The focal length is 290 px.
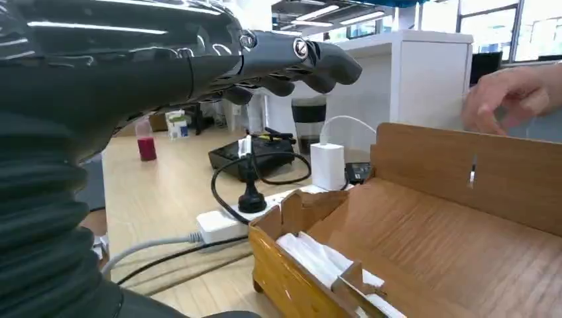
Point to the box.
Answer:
(431, 252)

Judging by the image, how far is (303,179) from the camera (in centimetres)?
54.6
